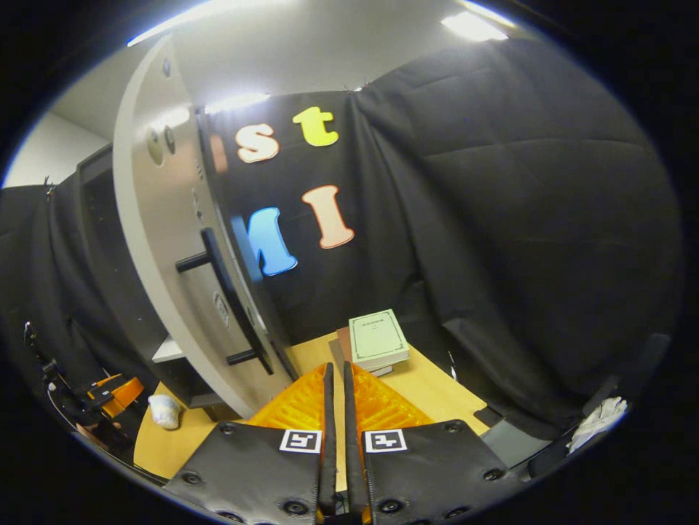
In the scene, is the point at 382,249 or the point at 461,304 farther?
the point at 382,249

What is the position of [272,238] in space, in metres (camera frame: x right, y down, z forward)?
(-0.314, -0.111, 0.912)

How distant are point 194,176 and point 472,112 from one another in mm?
923

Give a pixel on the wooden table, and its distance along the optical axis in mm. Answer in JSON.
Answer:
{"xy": [429, 386], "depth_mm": 577}

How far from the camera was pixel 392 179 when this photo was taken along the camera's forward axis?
99.5cm

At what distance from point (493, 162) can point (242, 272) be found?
0.870 m

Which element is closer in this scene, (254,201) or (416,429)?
(416,429)

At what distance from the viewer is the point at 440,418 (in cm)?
45.5

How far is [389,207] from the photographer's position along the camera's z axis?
1.051m

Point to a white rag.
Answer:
[597,417]

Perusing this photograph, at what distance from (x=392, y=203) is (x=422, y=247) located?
0.276 metres

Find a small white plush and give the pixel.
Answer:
(166, 410)

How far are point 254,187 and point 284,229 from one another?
248 millimetres

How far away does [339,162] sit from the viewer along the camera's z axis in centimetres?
103.8

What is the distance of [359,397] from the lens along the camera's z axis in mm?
93

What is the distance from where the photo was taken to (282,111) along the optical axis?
0.908 meters

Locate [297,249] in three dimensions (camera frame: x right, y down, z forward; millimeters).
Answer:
(-223, -63, 981)

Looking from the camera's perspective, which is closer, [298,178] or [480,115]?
[480,115]

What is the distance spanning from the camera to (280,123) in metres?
0.910

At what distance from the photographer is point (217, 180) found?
0.384 m
